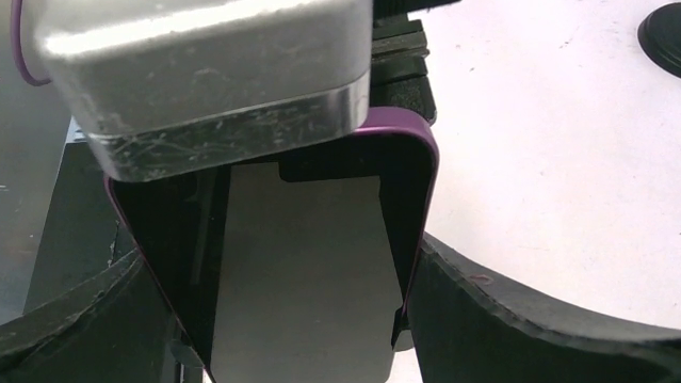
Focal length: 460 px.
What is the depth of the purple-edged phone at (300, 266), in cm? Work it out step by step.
Actual size ≈ 6.9 cm
Edges: (168, 303), (421, 234)
Size in pixels = √((421 - 168)² + (303 - 234)²) = 262 px
Depth = focal length · actual size / size in pixels = 460 · 6.9 / 262 = 12.1 cm
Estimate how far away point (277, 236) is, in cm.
11.2
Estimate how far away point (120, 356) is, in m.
0.09
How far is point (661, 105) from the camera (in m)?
0.47
